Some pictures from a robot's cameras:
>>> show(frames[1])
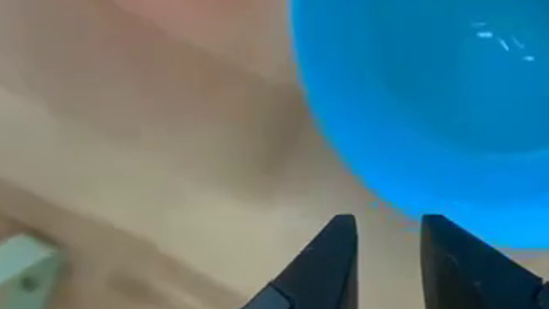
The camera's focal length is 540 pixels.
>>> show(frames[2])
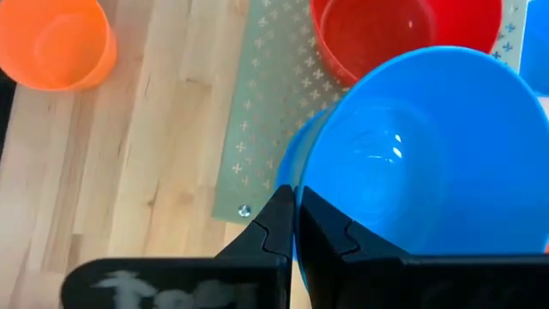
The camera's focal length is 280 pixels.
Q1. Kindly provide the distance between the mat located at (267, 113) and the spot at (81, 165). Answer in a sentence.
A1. The direct distance between the mat located at (267, 113) and the spot at (81, 165) works out to 230 mm.

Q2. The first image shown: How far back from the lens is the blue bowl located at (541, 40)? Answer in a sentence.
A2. The camera is separated from the blue bowl located at (541, 40) by 161 mm.

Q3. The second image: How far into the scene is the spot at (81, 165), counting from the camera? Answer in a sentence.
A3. The camera sees the spot at (81, 165) at a depth of 330 mm.

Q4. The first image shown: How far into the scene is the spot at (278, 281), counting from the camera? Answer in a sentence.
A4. The estimated depth of the spot at (278, 281) from the camera is 77 mm.

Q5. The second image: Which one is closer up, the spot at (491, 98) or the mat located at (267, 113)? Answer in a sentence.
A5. Of the mat located at (267, 113) and the spot at (491, 98), the one nearer the lens is the spot at (491, 98).

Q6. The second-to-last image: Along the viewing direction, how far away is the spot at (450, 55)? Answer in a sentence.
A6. The range from the camera to the spot at (450, 55) is 167 mm.

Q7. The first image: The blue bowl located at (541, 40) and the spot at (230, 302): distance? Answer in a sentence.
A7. The spot at (230, 302) lies at a distance from the blue bowl located at (541, 40) of about 141 mm.

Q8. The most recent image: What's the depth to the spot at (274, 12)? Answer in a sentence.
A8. The depth of the spot at (274, 12) is 348 mm.

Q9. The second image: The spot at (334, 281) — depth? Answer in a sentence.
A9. The range from the camera to the spot at (334, 281) is 64 mm.

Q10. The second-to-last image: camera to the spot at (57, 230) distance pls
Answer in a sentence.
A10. The distance from the camera to the spot at (57, 230) is 212 mm.

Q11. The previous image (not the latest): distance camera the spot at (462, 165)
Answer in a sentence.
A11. The spot at (462, 165) sits 161 mm from the camera.

